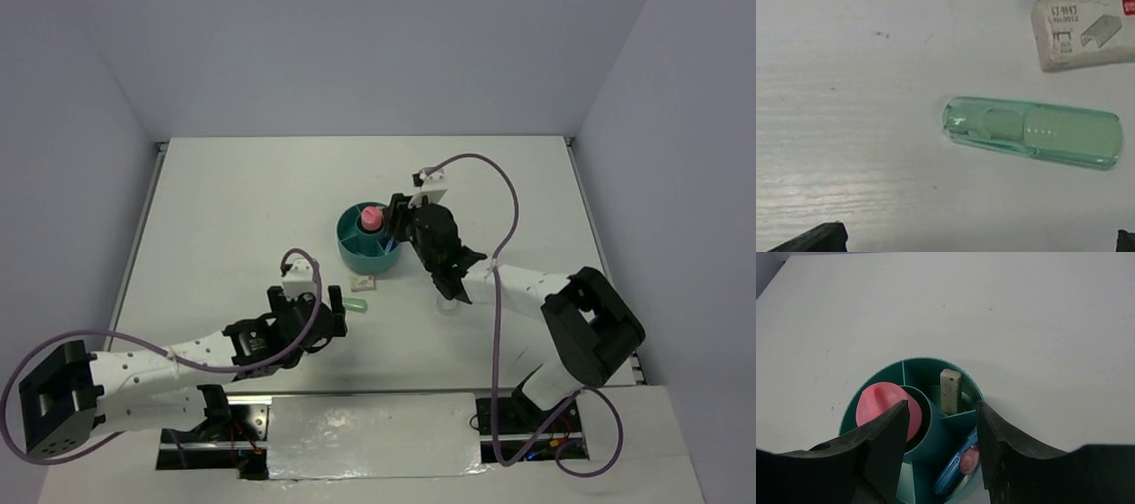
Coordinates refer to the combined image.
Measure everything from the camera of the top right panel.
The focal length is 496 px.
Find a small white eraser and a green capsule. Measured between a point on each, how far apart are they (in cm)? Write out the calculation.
Small white eraser: at (1092, 30), depth ≈ 23.4 cm
Green capsule: at (1031, 131), depth ≈ 22.6 cm
Difference in the image plane ≈ 5.7 cm
Depth difference = 23.4 - 22.6 = 0.8 cm
Distance = √(difference in the image plane² + depth difference²) = √(5.7² + 0.8²) = 5.8 cm
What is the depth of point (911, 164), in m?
0.225
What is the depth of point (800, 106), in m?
0.218
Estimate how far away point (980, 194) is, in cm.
23.0
